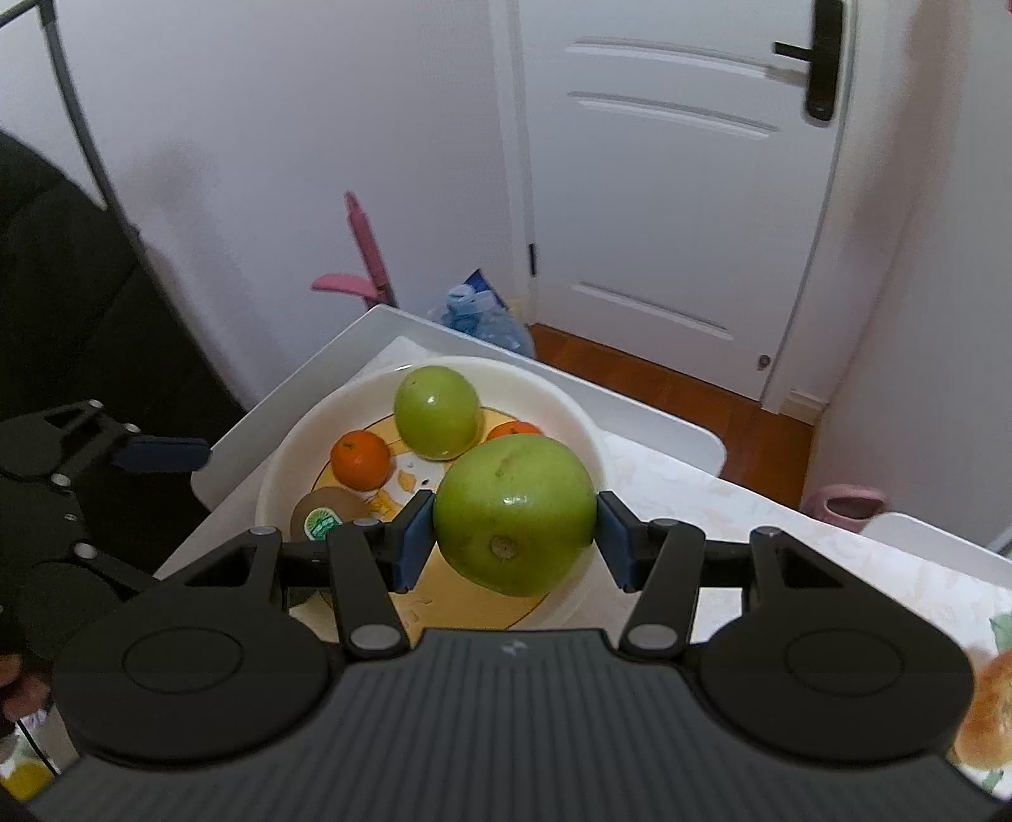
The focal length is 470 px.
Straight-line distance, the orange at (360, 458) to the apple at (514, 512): 0.169 m.
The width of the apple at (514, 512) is 0.043 m.
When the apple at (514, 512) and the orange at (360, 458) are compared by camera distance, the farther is the orange.
